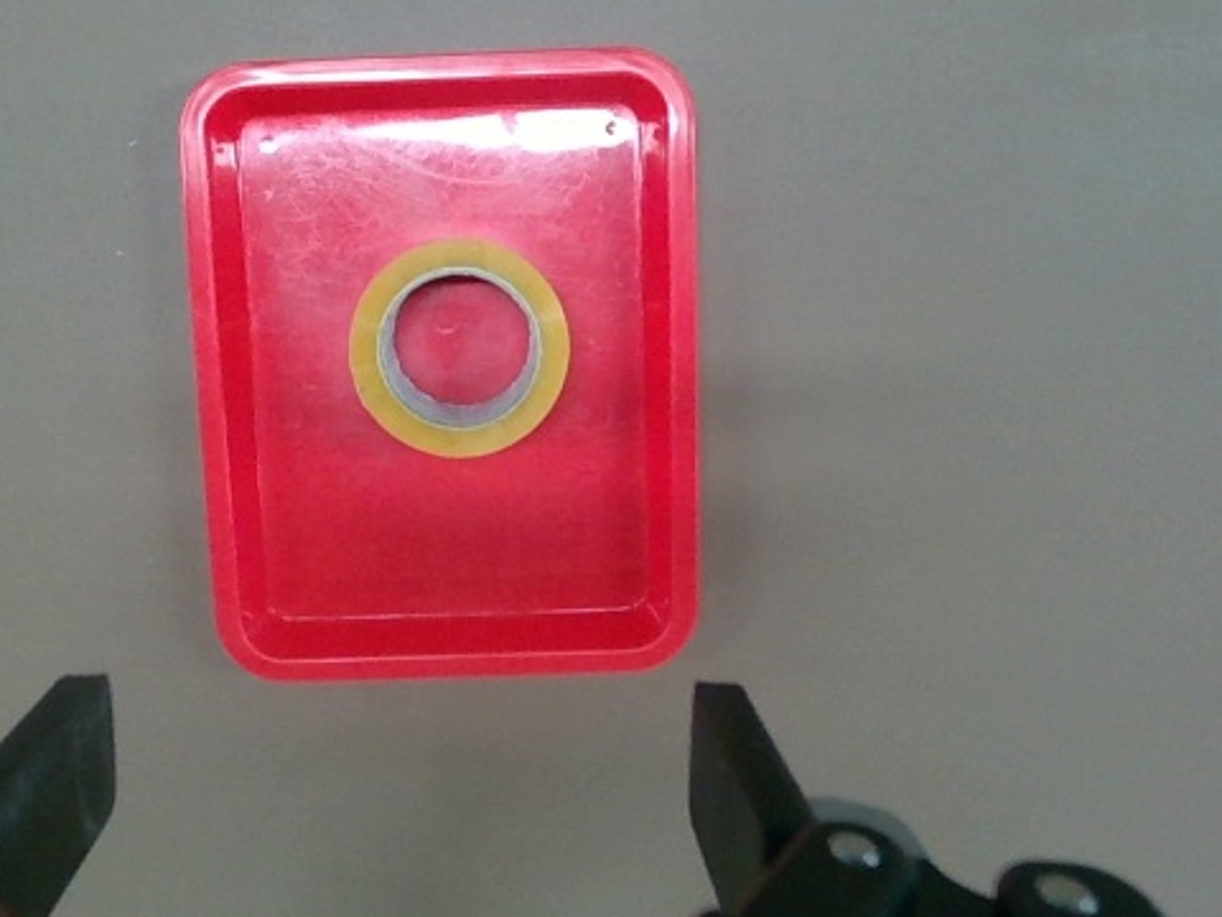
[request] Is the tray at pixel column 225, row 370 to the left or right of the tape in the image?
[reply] left
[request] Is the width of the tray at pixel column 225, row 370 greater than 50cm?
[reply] no
